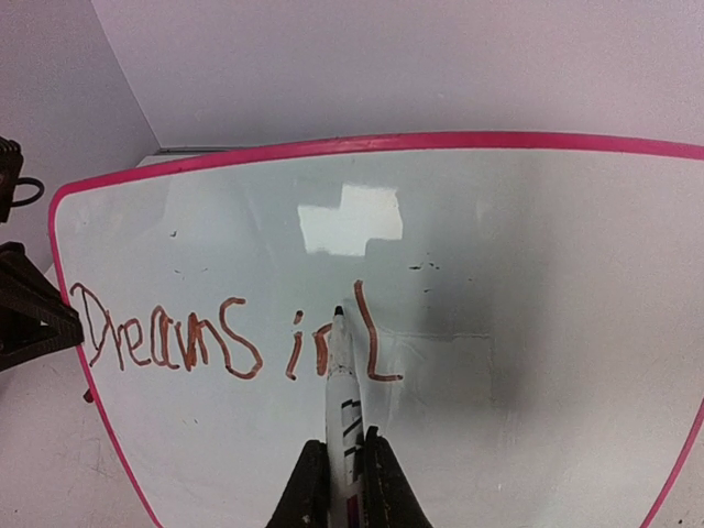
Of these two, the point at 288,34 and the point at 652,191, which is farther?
the point at 288,34

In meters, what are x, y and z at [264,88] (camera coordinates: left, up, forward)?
(0.135, 0.302, 0.588)

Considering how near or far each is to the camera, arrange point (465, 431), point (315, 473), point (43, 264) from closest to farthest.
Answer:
point (315, 473) < point (465, 431) < point (43, 264)

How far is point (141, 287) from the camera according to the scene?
0.172m

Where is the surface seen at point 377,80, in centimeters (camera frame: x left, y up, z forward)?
(-4.9, 26.8, 50.3)

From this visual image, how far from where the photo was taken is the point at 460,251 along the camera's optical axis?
0.136 meters

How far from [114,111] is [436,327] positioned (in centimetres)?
84.4

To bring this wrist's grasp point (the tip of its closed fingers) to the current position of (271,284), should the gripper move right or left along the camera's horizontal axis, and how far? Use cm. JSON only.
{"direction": "left", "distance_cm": 3.3}

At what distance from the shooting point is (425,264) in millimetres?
140

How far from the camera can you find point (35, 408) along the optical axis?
0.375 meters

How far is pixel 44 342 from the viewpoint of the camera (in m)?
0.182

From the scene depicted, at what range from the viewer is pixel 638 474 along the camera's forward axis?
142mm

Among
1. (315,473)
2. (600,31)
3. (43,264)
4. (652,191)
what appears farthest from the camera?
(43,264)

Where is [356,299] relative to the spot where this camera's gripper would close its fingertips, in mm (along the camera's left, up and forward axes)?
(-3, 38, 56)

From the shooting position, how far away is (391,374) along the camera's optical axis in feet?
0.512

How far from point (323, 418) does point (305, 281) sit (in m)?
0.068

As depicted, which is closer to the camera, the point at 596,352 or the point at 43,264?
the point at 596,352

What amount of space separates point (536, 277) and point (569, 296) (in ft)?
0.056

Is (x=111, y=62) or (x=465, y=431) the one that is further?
(x=111, y=62)

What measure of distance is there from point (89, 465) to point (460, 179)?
454 millimetres

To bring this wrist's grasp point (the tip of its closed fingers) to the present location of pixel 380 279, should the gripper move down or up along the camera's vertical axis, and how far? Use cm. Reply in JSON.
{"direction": "up", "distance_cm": 4.6}

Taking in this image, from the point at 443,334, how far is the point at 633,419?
11.1 centimetres

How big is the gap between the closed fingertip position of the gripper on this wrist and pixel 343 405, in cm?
1.5

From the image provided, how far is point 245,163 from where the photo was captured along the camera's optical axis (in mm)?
143

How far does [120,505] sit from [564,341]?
0.411m

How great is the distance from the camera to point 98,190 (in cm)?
16.4

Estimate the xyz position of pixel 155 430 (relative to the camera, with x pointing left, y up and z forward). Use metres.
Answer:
(0.116, -0.101, 0.199)
